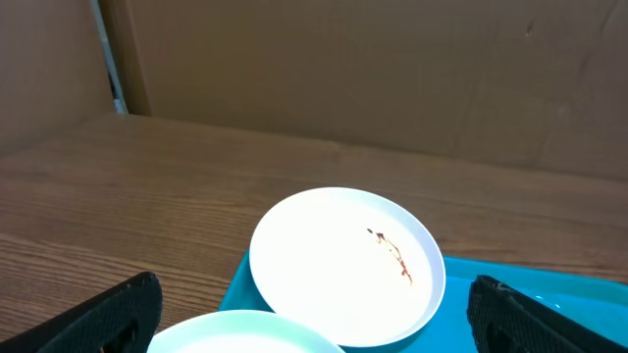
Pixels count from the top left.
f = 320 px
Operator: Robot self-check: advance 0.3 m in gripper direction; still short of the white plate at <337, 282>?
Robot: No
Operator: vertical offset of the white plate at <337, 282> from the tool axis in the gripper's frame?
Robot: It's 0.154 m down.
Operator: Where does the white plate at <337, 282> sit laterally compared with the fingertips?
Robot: That's 0.021 m right.
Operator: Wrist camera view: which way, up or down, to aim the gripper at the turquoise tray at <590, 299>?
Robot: Down.
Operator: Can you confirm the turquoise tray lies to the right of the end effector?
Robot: Yes
